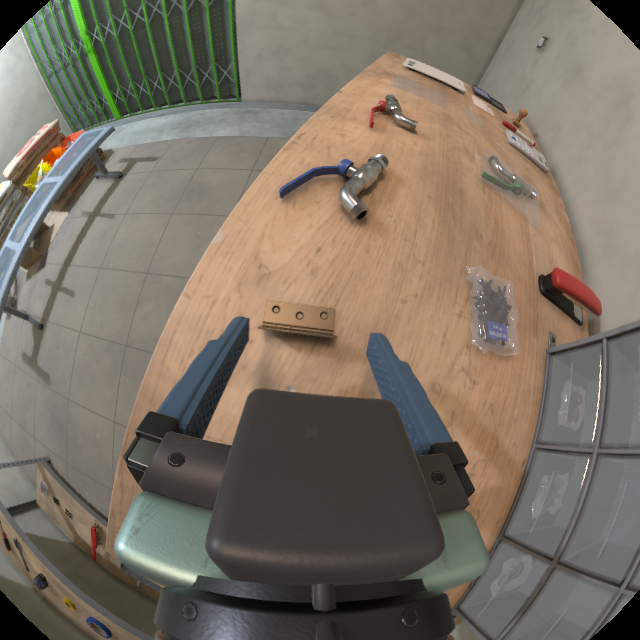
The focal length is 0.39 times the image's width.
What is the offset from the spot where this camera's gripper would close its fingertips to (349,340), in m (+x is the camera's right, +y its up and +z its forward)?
(0.034, -0.008, 0.059)

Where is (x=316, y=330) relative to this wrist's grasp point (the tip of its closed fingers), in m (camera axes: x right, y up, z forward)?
(0.004, 0.002, 0.052)

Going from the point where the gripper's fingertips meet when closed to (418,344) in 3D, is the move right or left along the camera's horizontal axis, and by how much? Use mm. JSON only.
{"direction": "right", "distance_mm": 104}

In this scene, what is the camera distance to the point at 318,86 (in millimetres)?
1466

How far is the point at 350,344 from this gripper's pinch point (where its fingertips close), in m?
0.069

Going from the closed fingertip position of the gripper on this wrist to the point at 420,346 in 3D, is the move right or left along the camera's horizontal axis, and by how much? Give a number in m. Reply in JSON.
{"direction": "right", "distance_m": 0.106}

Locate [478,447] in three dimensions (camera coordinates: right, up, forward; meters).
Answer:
(0.171, -0.138, 0.210)

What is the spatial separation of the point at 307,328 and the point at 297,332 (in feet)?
0.076

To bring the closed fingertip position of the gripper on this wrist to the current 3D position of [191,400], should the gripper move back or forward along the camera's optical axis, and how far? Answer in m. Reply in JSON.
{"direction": "back", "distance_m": 0.087}

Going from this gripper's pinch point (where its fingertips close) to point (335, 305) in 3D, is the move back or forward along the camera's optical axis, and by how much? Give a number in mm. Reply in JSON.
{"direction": "forward", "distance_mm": 67}

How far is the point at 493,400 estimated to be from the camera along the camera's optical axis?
22.6 centimetres

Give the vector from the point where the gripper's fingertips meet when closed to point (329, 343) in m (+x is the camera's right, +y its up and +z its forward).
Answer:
(0.016, -0.010, 0.056)

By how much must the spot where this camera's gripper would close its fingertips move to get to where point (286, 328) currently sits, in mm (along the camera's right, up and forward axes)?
(-22, 3, 50)

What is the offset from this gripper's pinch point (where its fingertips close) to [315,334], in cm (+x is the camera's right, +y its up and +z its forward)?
(0.4, -0.1, 3.1)

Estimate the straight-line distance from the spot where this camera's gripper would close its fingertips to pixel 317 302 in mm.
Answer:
71

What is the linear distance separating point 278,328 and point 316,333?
3.2 cm

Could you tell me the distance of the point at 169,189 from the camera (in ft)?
4.182

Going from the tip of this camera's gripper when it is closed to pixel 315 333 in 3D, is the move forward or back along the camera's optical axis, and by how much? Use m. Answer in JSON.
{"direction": "forward", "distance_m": 0.031}

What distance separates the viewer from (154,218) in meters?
1.207

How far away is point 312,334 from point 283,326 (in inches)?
1.29
